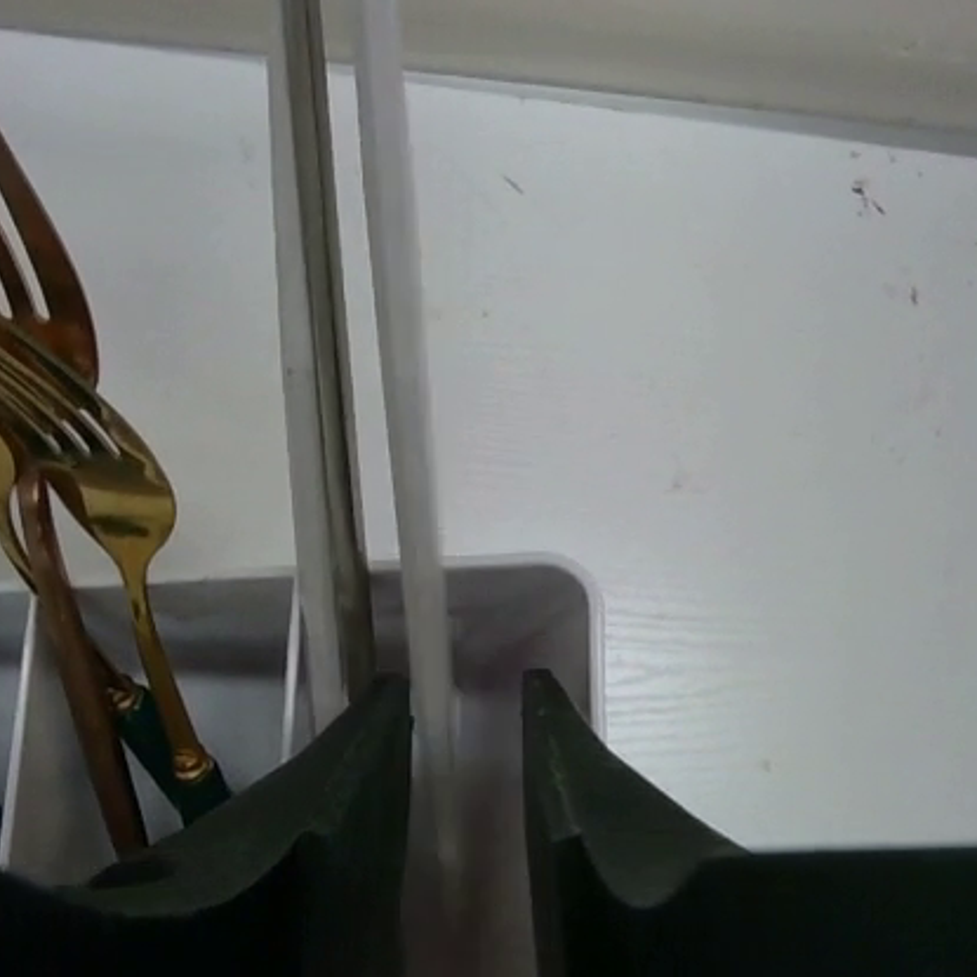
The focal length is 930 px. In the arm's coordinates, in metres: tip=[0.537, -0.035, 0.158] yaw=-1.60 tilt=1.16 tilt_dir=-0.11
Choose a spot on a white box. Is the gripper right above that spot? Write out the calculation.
White box: pixel (530, 587)
Going straight down, the gripper lands at: (408, 759)
Gap right in the image ≈ 0.011 m
Gap up in the image ≈ 0.017 m
Image right, in the arm's axes = (cos(yaw), sin(yaw)) = (cos(-1.60), sin(-1.60)) = (-0.029, -1.000)
Image up, in the arm's axes = (-sin(yaw), cos(yaw)) = (1.000, -0.029)
Move = gap right × image right + gap up × image up = 0.011 × (-0.029, -1.000) + 0.017 × (1.000, -0.029) = (0.017, -0.011) m
New position = tip + move = (0.537, -0.035) + (0.017, -0.011) = (0.554, -0.046) m
Distance to move = √(0.017² + (-0.011)²) = 0.02025 m
Lined up (within 0.02 m)? 0.02025 ≥ 0.02, so no
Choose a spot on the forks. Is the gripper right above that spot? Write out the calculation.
Forks: pixel (50, 401)
Going straight down, the gripper lands at: (408, 759)
Gap right in the image ≈ -0.066 m
Gap up in the image ≈ 0.043 m
Image right, in the arm's axes = (cos(yaw), sin(yaw)) = (cos(-1.60), sin(-1.60)) = (-0.029, -1.000)
Image up, in the arm's axes = (-sin(yaw), cos(yaw)) = (1.000, -0.029)
Move = gap right × image right + gap up × image up = -0.066 × (-0.029, -1.000) + 0.043 × (1.000, -0.029) = (0.045, 0.065) m
New position = tip + move = (0.537, -0.035) + (0.045, 0.065) = (0.582, 0.030) m
Distance to move = √(0.045² + 0.065²) = 0.079 m
Lined up (within 0.02 m)? 0.079 ≥ 0.02, so no
